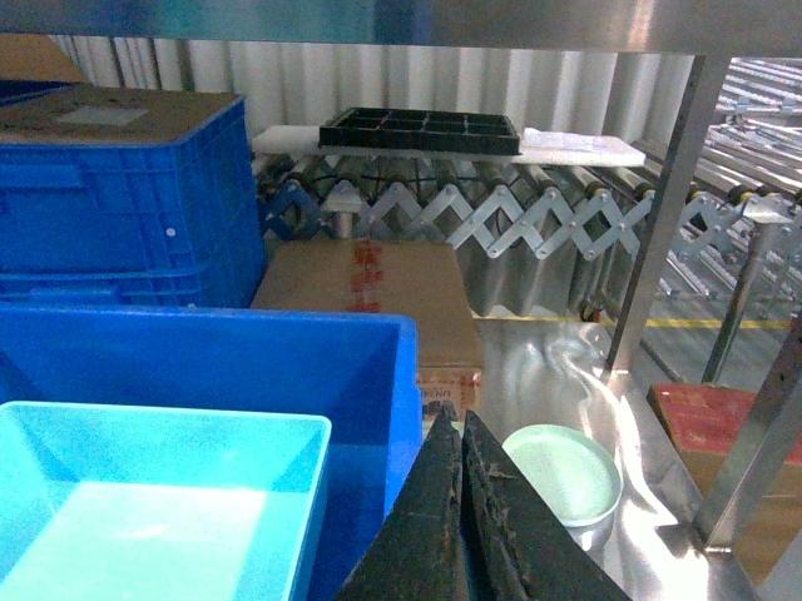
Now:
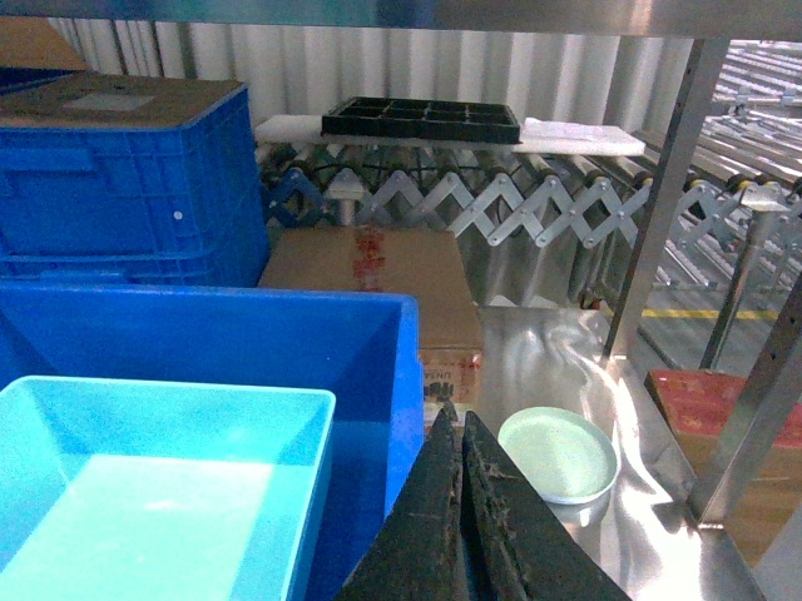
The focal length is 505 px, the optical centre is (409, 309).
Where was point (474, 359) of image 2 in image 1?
[474, 378]
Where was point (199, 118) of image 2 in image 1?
[193, 133]
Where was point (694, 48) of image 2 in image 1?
[696, 63]
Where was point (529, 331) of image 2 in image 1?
[529, 344]
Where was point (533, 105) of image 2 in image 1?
[532, 116]
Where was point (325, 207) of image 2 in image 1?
[322, 219]
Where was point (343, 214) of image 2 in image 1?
[341, 227]
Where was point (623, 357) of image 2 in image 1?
[625, 371]
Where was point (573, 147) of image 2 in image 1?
[572, 158]
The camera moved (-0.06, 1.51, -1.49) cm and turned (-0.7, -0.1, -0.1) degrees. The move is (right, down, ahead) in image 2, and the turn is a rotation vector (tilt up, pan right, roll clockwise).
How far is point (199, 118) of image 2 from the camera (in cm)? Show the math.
In image 1: (193, 133)
Lens distortion: small
With the camera's turn undone = (193, 133) rotated by (0.7, 0.1, 0.1) degrees = (193, 126)
Parallax in y = 126 - 118 = 8 px, too small to triangulate
Depth ≈ 63.4 cm
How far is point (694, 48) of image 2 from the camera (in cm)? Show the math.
In image 1: (696, 63)
Lens distortion: small
With the camera's turn undone = (696, 63) rotated by (0.7, 0.1, 0.1) degrees = (699, 56)
Parallax in y = 56 - 48 = 8 px, too small to triangulate
Depth ≈ 71.0 cm
